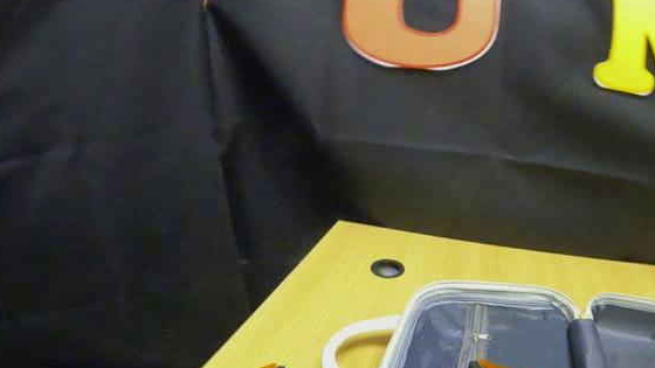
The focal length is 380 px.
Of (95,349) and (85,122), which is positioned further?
(95,349)

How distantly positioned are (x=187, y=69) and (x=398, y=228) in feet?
1.713

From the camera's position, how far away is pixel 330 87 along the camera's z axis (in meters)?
0.662

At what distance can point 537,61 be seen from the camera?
1.677 ft

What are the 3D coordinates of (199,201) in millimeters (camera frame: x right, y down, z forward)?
(-251, 35, 700)

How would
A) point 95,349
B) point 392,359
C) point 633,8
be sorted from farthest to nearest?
point 95,349, point 633,8, point 392,359

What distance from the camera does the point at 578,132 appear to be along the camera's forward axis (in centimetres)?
51.3

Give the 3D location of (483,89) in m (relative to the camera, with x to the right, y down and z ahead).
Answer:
(0.252, -0.184, 0.563)

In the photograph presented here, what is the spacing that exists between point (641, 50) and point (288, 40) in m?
0.620

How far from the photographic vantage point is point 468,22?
53.8 cm

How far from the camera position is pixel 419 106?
0.615m

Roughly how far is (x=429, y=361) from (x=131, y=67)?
0.642 meters

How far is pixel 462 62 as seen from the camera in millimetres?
563

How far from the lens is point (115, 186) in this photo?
572mm

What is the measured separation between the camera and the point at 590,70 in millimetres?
475

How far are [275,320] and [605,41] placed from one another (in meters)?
0.697

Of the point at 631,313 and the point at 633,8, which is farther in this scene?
the point at 633,8

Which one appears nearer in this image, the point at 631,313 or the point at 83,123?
the point at 631,313

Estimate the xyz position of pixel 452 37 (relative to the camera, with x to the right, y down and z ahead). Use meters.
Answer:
(0.197, -0.282, 0.557)

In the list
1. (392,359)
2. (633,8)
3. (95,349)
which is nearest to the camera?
(392,359)

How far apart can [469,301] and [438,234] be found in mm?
279

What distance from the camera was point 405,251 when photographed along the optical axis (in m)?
0.624

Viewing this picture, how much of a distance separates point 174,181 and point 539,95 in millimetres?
656
